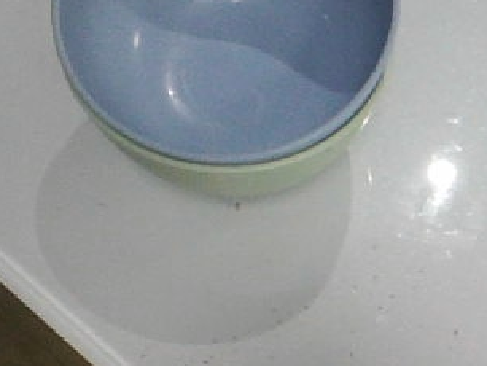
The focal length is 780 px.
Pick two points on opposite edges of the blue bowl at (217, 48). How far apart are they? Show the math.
Physical span ≈ 12.8 cm
Edges: (58, 50), (387, 50)
Span in the image = 387 − 58 = 329 px
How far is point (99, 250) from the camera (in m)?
0.34
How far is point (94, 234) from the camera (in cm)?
34.6
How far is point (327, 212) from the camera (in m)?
0.36
